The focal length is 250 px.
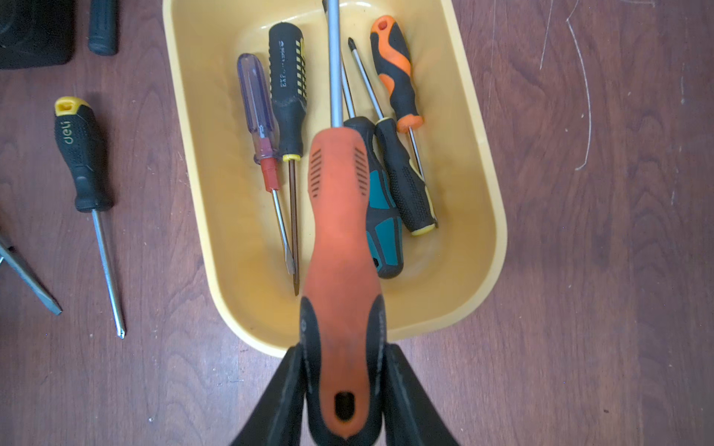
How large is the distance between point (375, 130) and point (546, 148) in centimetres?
14.0

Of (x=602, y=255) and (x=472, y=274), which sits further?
(x=602, y=255)

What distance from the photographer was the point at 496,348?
0.631ft

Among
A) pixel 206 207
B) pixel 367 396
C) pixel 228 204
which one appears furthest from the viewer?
pixel 228 204

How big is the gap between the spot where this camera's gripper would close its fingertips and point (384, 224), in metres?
0.088

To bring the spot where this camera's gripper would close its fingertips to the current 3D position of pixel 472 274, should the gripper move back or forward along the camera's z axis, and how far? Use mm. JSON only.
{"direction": "forward", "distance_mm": 49}

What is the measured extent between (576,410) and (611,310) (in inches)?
2.97

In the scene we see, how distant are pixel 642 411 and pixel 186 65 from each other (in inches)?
15.35

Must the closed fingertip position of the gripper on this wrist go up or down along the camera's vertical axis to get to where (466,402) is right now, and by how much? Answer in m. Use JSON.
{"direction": "down", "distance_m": 0.081}

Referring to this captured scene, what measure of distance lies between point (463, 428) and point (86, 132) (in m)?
0.370

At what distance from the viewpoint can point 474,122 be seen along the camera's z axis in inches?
5.30

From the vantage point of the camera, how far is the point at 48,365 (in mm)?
205

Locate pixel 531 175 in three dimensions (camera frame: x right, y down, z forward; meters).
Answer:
(0.148, -0.032, 0.198)

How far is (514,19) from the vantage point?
0.206 m

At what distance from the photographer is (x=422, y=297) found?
16.0 centimetres

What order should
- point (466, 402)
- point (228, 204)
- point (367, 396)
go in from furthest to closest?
1. point (466, 402)
2. point (228, 204)
3. point (367, 396)

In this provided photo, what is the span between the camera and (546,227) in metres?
0.196

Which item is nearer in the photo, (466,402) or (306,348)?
(306,348)

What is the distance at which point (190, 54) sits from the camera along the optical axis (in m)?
0.158

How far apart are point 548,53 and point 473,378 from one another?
0.819 feet

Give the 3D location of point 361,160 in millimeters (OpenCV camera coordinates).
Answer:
(6, -20, 91)

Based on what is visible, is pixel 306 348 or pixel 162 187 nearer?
pixel 306 348

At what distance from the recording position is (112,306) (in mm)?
203

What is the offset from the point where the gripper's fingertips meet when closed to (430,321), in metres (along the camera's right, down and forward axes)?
(0.044, -0.001, 0.035)

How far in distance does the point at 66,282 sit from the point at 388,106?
299mm

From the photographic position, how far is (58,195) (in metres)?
0.213

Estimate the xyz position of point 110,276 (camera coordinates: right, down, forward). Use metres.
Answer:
(-0.193, 0.044, 0.206)
